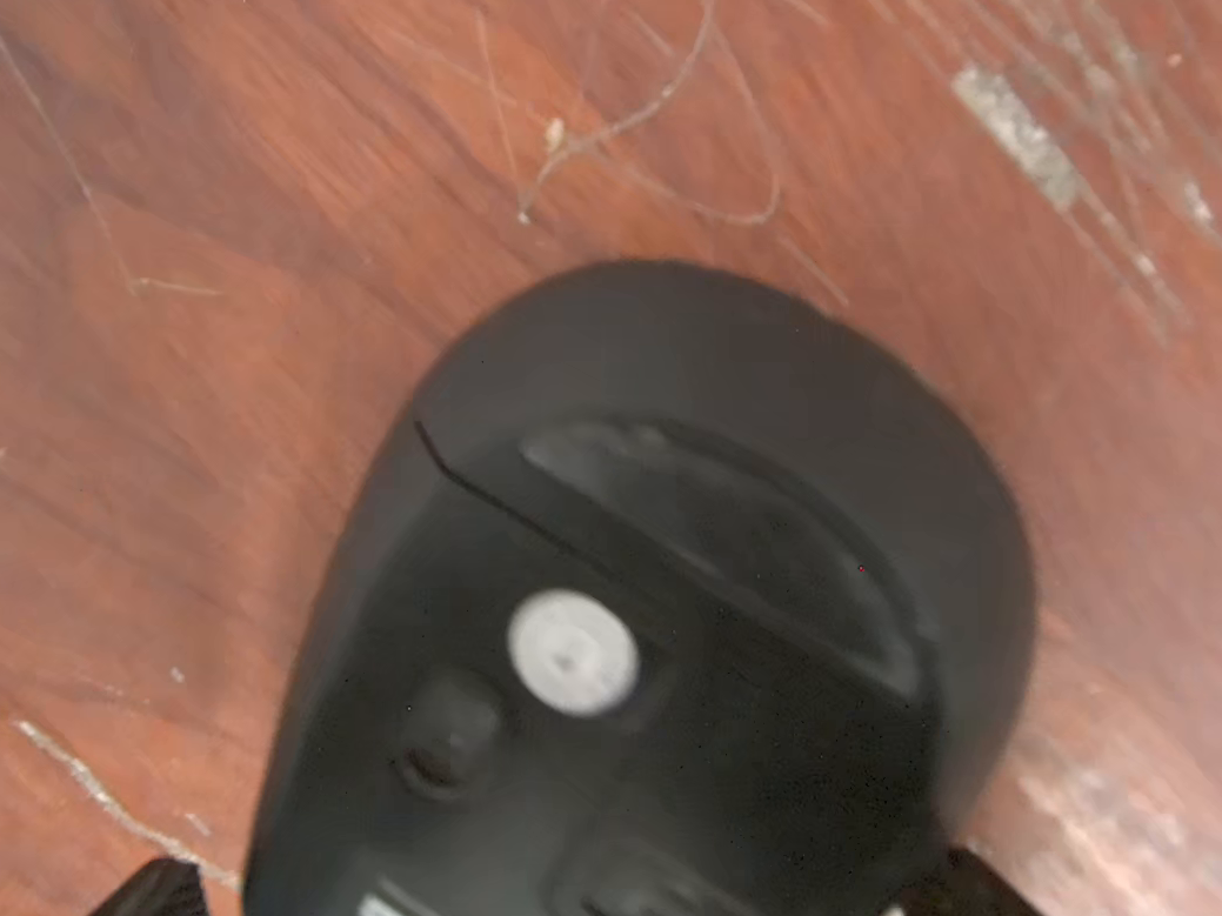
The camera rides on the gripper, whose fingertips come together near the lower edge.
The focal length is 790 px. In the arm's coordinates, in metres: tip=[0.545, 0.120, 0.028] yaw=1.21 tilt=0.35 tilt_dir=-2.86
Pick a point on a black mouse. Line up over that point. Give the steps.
Black mouse: pixel (667, 659)
Where the gripper would land: (568, 905)
Offset right in the picture ≈ 0.012 m
Offset up in the picture ≈ 0.038 m
Picture right, in the arm's axes = (cos(yaw), sin(yaw)) = (cos(1.21), sin(1.21)) = (0.353, 0.936)
Picture up, in the arm's axes = (-sin(yaw), cos(yaw)) = (-0.936, 0.353)
Move = offset right × picture right + offset up × picture up = 0.012 × (0.353, 0.936) + 0.038 × (-0.936, 0.353) = (-0.031, 0.025) m
Target = tip + move = (0.545, 0.120) + (-0.031, 0.025) = (0.514, 0.145) m
Distance to move = √((-0.031)² + 0.025²) = 0.040 m
Lined up before moving (within 0.02 m)? 0.040 ≥ 0.02, so no
